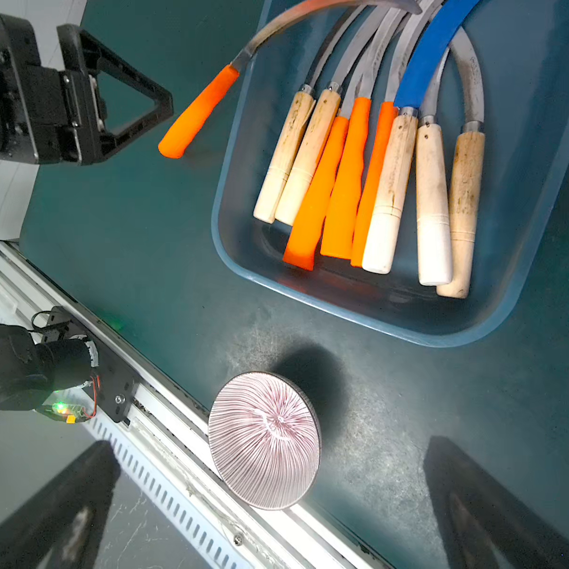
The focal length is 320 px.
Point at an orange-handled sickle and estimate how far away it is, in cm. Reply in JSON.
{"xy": [311, 214], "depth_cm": 31.3}
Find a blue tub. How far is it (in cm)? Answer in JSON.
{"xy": [542, 42], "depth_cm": 26.0}
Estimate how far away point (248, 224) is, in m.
0.34
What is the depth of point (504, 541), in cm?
6.7
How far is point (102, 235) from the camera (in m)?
0.47
